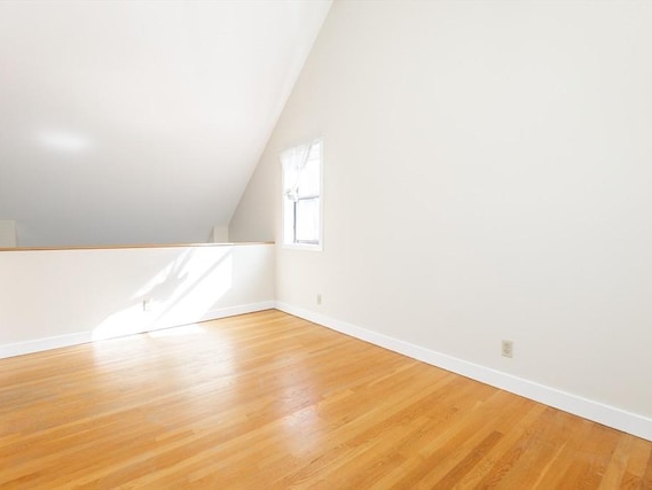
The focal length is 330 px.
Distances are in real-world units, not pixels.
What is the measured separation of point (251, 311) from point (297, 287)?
2.37 feet

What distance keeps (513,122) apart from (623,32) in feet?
2.09

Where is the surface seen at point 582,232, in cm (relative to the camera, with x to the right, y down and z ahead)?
(149, -7, 188)

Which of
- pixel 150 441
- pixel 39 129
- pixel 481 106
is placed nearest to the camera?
pixel 150 441

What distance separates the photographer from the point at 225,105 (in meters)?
4.04

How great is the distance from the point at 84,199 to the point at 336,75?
11.6ft

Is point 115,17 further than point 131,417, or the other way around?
point 115,17

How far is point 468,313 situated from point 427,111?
5.29 ft

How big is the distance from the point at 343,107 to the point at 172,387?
292 centimetres

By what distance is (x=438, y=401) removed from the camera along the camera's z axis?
82.9 inches

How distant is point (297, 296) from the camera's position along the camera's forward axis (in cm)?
418

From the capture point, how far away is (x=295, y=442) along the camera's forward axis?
1.71 m

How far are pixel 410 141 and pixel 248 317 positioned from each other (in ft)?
9.17

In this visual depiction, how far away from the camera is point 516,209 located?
2.15 m

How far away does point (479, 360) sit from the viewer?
2379 mm

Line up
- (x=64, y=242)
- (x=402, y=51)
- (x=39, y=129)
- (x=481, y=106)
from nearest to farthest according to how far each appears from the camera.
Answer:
(x=481, y=106), (x=402, y=51), (x=39, y=129), (x=64, y=242)

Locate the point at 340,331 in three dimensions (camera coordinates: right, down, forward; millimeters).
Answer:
(163, 909, 3508)

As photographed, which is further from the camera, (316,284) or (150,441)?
(316,284)

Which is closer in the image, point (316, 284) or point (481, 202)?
point (481, 202)

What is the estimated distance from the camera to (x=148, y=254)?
11.8 feet

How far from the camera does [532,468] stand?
1.50 m

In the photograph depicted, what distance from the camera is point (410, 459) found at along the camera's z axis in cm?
157

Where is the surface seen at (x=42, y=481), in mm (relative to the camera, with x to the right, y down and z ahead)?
(-1219, 1019, 1476)
